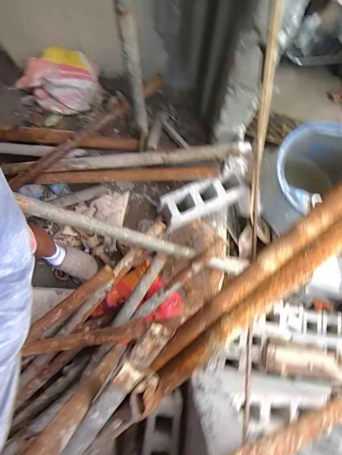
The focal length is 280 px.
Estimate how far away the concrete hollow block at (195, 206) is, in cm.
128.3
